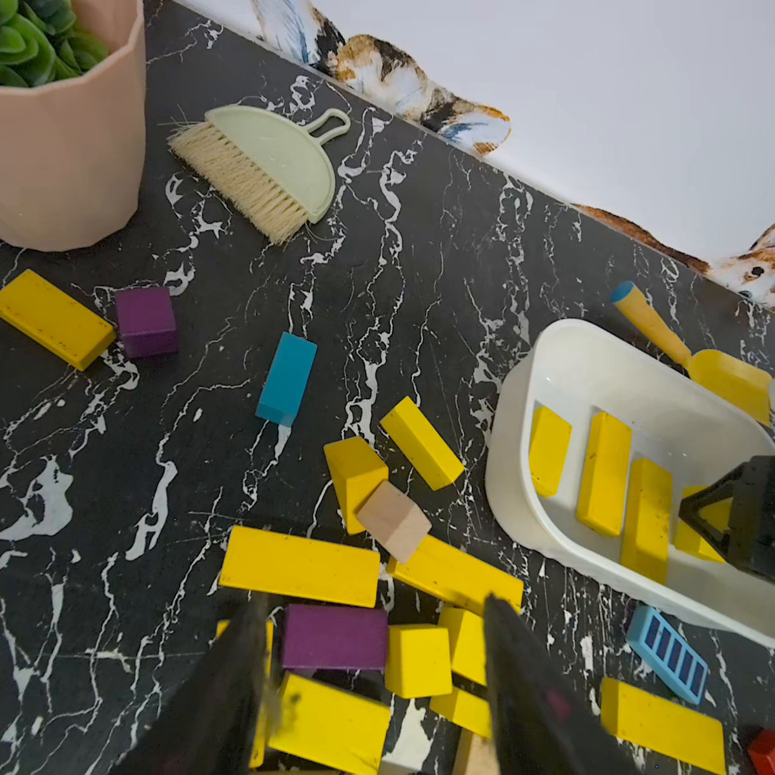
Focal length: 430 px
Measured end to end, the short yellow block at x=277, y=563 is approximately 9 centimeters.
